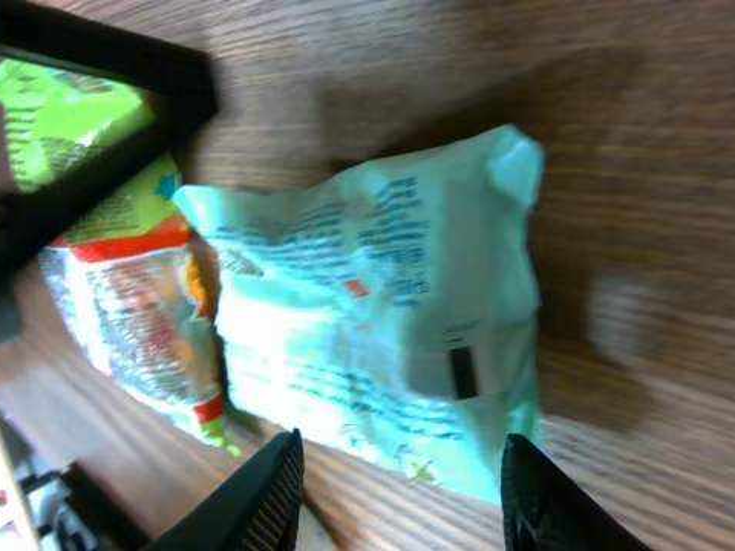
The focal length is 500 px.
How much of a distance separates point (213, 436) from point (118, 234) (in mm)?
92

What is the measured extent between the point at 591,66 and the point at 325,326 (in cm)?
8.3

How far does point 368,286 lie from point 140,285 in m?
0.13

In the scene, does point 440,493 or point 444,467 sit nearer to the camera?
point 444,467

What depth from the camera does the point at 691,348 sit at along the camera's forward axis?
9.2 centimetres

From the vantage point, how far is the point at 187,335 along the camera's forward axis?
208 mm

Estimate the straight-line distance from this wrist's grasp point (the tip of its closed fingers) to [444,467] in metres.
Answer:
0.02

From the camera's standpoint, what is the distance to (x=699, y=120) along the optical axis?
0.08 m

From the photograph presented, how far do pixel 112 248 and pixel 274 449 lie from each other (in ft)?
0.46

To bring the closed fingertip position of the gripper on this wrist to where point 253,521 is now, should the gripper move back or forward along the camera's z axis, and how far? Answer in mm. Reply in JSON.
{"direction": "back", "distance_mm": 27}

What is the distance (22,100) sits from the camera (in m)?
0.20

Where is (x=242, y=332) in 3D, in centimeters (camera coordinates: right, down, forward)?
(-3.7, 1.7, 15.2)

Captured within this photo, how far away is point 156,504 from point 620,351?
356 millimetres

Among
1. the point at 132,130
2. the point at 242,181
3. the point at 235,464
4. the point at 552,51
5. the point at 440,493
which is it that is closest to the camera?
the point at 552,51

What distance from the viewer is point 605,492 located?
0.375ft

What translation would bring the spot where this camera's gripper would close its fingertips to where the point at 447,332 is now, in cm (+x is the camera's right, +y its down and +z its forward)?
(0.9, -2.3, 0.1)

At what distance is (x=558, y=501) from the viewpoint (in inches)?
2.54

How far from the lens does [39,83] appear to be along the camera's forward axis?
0.20 metres

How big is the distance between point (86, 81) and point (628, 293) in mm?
184

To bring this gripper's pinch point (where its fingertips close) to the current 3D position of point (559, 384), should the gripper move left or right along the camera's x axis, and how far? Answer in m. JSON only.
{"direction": "right", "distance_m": 0.039}

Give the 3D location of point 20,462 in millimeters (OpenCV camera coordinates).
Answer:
(-1262, 686, 1888)

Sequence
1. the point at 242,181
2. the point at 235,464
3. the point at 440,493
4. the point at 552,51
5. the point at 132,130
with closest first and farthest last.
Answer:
the point at 552,51
the point at 132,130
the point at 440,493
the point at 242,181
the point at 235,464

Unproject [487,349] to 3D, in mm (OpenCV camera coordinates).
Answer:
(24, 14, 95)

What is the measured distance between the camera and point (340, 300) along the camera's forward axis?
12.0cm

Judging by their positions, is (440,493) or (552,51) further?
(440,493)

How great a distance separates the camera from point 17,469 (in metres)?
1.86
